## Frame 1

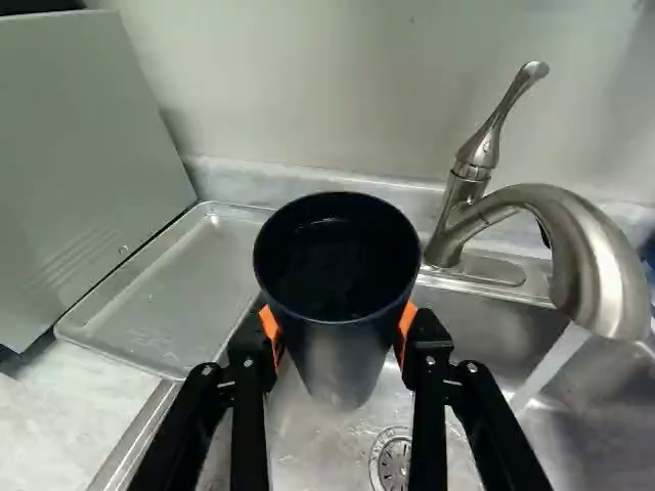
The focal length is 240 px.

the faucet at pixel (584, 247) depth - 15 cm
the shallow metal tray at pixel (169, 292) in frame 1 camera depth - 37 cm
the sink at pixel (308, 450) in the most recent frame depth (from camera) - 40 cm
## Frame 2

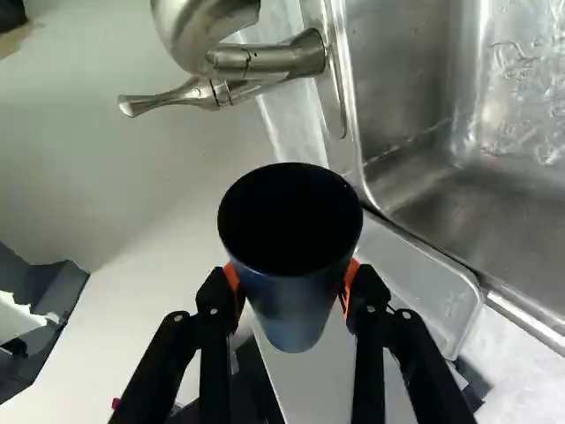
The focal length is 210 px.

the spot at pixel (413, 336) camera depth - 11 cm
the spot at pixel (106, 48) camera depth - 28 cm
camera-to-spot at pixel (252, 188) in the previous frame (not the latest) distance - 50 cm
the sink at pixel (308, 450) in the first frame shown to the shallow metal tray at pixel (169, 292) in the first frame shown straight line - 34 cm
